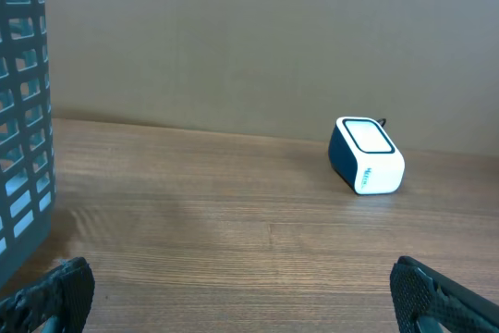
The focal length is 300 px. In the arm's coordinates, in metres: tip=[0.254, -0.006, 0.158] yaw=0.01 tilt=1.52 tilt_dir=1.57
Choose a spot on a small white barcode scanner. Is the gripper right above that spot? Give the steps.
Small white barcode scanner: at (365, 155)
Where the gripper would land: below the picture
Error right in the picture ≈ 0.201 m
Error up in the picture ≈ 0.340 m
Picture right, in the arm's axes = (cos(yaw), sin(yaw)) = (cos(0.01), sin(0.01)) = (1.000, 0.010)
Picture up, in the arm's axes = (-sin(yaw), cos(yaw)) = (-0.010, 1.000)
Move = error right × picture right + error up × picture up = 0.201 × (1.000, 0.010) + 0.340 × (-0.010, 1.000) = (0.198, 0.342) m
Goal = tip + move = (0.254, -0.006) + (0.198, 0.342) = (0.452, 0.336) m
Length of the move = √(0.198² + 0.342²) = 0.395 m
Lined up (within 0.02 m)? 0.395 ≥ 0.02, so no
